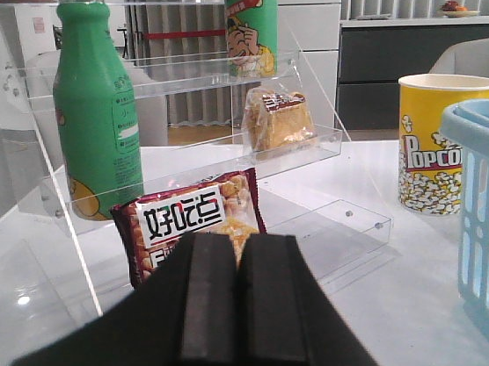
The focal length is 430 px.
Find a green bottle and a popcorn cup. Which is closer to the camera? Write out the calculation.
Green bottle: pixel (93, 89), depth: about 34.6 cm
Popcorn cup: pixel (429, 182), depth: about 57.8 cm
Compare the depths: 34.6 < 57.8
Closer to the camera: green bottle
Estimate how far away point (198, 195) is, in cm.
37.7
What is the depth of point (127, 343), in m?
0.07
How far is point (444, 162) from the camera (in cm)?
56.0
